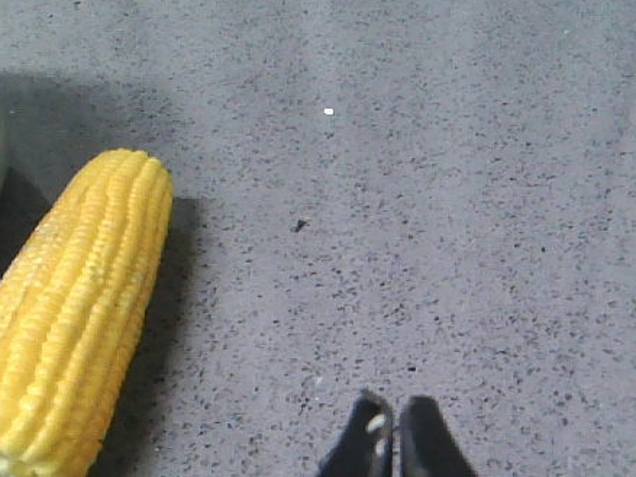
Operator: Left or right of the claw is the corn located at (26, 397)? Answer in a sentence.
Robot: The side of the gripper that the corn is on is the left.
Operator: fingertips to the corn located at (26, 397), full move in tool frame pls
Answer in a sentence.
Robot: The TCP reaches the corn located at (26, 397) after a tool-frame translation of 110 mm left, 45 mm down and 88 mm forward.
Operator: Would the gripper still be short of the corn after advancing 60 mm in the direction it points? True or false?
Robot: true
